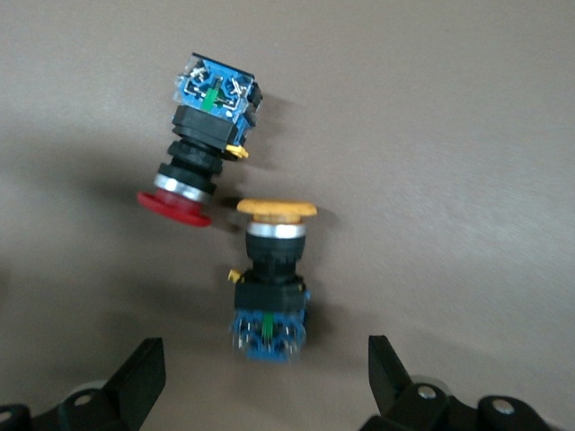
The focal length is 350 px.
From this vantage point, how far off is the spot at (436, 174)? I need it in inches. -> 7.0in.
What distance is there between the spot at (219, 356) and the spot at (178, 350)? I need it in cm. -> 2.4cm.
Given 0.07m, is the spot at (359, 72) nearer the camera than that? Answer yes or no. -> No.
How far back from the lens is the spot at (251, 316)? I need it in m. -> 0.163m.
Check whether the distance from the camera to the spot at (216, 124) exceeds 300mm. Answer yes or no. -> No.
